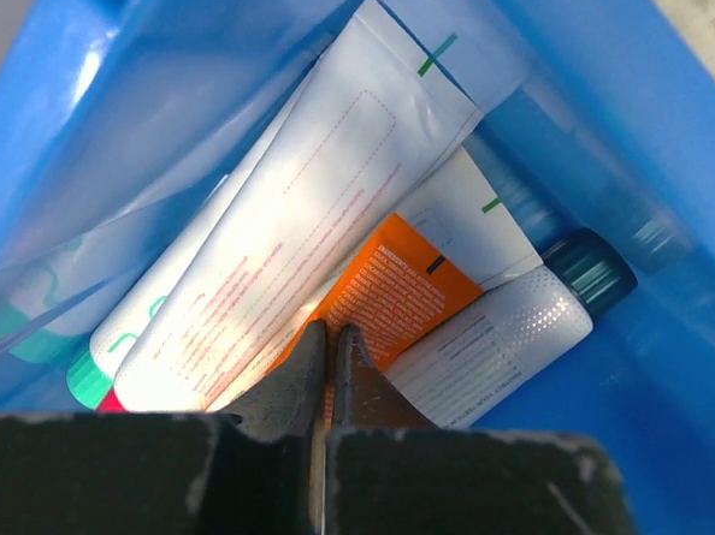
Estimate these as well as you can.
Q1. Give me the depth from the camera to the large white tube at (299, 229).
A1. Approx. 140 millimeters.

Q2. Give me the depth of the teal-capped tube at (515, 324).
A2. Approx. 150 millimeters.

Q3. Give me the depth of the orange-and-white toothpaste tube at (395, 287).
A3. Approx. 145 millimeters.

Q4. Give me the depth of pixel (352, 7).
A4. Approx. 127 millimeters.

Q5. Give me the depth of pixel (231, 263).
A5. Approx. 140 millimeters.

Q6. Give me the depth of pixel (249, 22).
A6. Approx. 84 millimeters.

